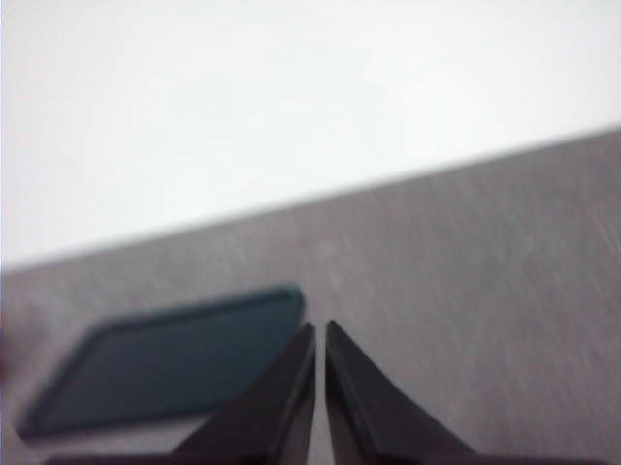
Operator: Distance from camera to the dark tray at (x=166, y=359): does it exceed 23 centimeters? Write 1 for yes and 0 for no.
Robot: 1
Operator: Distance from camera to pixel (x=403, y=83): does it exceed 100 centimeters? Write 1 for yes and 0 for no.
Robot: 0
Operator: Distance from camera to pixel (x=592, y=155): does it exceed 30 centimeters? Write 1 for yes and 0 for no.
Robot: 1
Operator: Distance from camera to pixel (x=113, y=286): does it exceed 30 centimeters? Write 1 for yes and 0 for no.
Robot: 1
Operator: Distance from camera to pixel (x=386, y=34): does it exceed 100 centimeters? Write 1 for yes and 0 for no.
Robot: 0
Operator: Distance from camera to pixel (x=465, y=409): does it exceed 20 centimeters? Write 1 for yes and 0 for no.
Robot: 1
